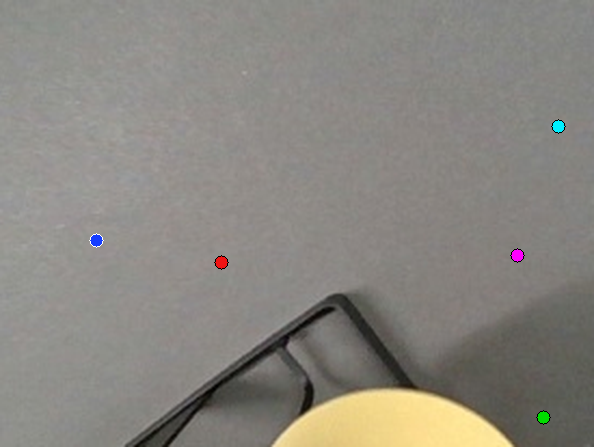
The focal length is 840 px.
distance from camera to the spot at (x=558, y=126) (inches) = 9.8
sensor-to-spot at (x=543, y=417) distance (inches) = 10.3
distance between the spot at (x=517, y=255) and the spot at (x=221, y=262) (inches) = 3.7
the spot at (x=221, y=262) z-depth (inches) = 10.8
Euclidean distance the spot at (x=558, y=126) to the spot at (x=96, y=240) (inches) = 6.0
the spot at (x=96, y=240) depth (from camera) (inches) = 11.1
